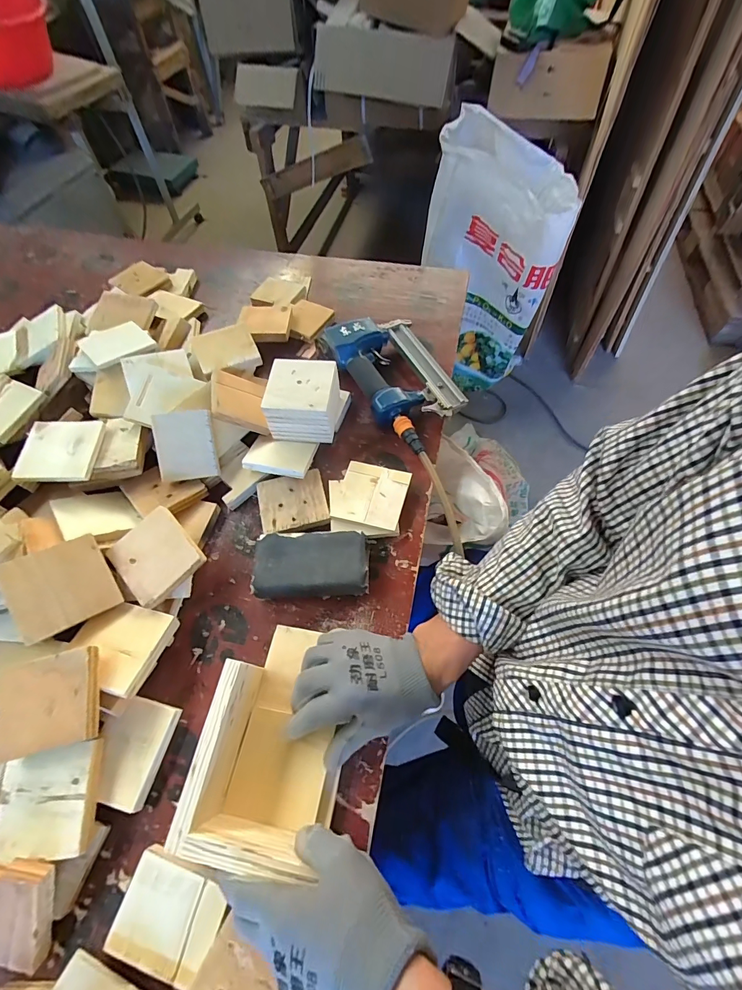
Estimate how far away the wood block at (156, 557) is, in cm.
46.0
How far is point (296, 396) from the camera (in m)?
0.529
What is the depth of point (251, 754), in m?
0.335
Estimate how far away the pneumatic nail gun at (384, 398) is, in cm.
61.5
